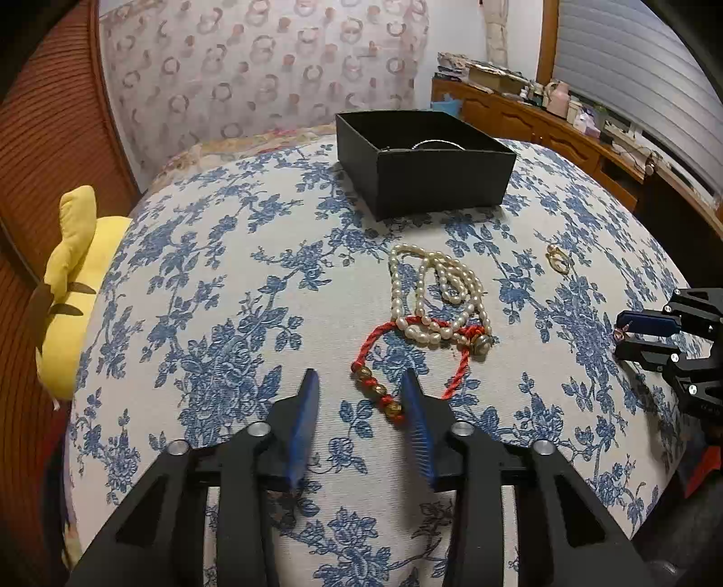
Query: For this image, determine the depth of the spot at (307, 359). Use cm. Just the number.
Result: 13.7
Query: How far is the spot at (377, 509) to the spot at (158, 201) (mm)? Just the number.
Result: 369
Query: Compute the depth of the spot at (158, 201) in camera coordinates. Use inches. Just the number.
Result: 10.0
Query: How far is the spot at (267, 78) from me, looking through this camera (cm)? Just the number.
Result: 133.5
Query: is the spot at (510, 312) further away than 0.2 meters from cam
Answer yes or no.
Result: No
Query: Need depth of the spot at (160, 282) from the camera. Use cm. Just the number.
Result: 17.2
